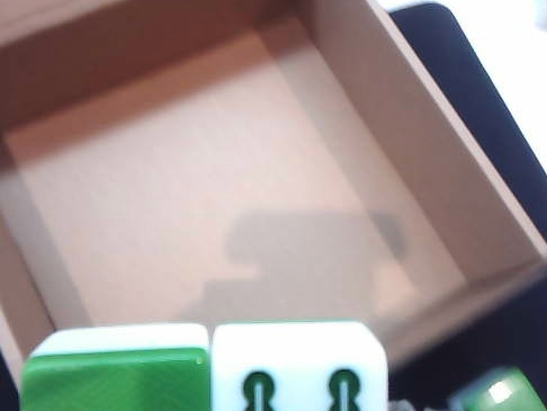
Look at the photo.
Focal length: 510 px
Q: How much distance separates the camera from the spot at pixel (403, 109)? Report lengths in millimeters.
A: About 248mm.
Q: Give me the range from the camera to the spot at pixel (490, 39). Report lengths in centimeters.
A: About 32.0cm.
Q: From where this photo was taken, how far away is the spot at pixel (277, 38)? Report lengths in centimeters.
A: About 29.9cm.
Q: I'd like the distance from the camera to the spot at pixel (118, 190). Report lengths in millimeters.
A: About 258mm.
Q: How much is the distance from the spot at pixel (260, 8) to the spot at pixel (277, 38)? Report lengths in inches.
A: About 0.9in.
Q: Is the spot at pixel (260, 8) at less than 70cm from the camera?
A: Yep.
